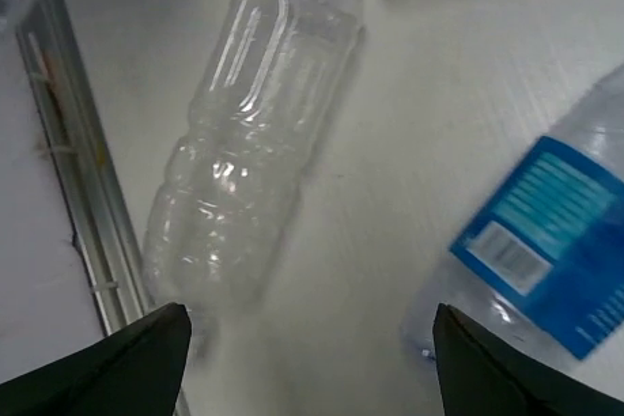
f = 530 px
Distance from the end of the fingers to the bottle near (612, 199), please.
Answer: Straight-line range from the fingertips to the bottle near (612, 199): 0.129 m.
